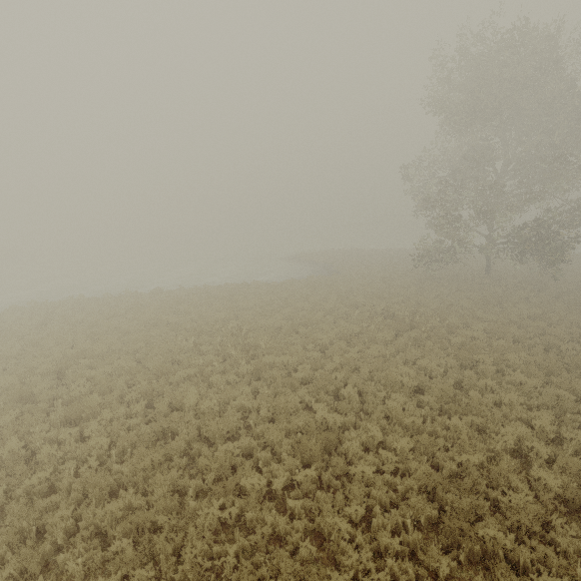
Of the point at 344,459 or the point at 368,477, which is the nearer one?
the point at 368,477

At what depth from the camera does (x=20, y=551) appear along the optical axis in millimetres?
5641

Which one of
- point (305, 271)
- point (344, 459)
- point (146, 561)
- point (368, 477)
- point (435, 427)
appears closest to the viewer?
point (146, 561)

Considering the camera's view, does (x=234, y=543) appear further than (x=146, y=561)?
Yes

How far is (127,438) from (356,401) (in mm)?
6805

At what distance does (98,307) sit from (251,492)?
1829 cm

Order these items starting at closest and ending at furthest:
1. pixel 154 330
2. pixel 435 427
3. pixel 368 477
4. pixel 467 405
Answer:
pixel 368 477, pixel 435 427, pixel 467 405, pixel 154 330

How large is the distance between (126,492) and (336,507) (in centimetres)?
468

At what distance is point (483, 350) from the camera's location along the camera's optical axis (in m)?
13.6

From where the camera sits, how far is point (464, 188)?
24.2m

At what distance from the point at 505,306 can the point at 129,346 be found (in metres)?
21.3

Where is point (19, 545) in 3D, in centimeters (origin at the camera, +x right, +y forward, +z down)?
(-495, 580, 467)

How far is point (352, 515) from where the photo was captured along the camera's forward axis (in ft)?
21.3

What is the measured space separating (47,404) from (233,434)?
6406 millimetres

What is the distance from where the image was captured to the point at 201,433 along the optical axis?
916 cm

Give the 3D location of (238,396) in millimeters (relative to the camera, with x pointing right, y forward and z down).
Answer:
(-1800, 10922, 3660)

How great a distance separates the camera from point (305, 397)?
10462 mm

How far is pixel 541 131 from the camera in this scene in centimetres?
2191

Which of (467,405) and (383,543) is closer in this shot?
(383,543)

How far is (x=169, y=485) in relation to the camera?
24.4 ft

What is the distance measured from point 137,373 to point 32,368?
16.2ft
